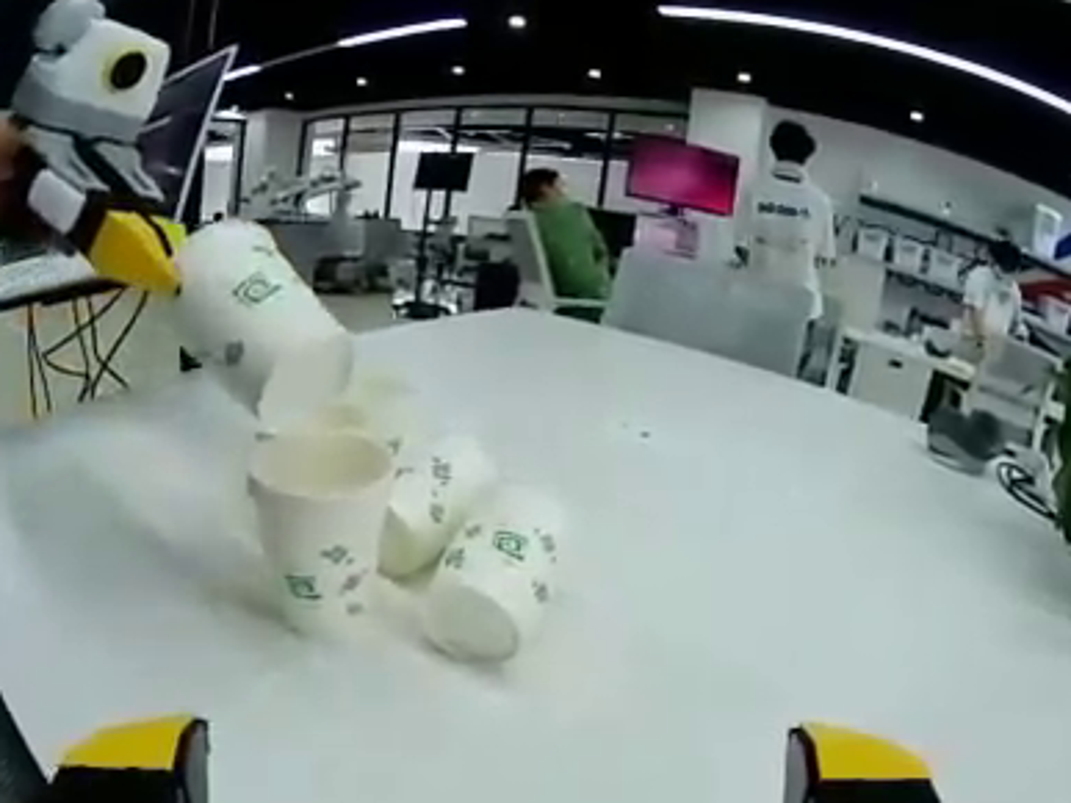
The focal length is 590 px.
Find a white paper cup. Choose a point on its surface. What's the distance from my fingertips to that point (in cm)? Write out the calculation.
Where the fingertips would meet: pixel (540, 685), depth ≈ 12.8 cm
White paper cup: pixel (319, 533), depth ≈ 25.6 cm
Ahead = object depth - fingertip depth = 25.6 - 12.8 = 12.8 cm
Right of the fingertips ≈ -8.9 cm
Down from the fingertips ≈ -1.6 cm
Distance = sqrt(ahead^2 + right^2 + down^2) = sqrt(12.8^2 + (-8.9)^2 + (-1.6)^2) = 15.7 cm
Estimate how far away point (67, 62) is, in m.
0.189
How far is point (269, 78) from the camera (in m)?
4.600
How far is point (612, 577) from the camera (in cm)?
36.8
